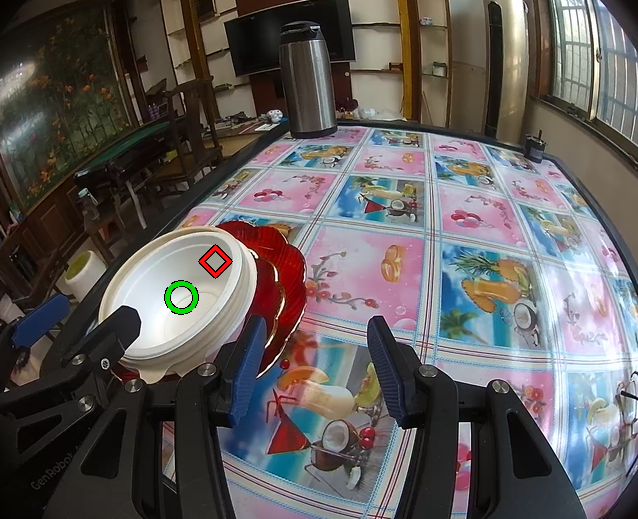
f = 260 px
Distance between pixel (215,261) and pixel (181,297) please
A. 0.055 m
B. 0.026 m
A. 0.055 m
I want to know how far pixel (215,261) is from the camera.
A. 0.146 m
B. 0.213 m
B. 0.213 m
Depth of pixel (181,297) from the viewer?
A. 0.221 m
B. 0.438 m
A. 0.221 m
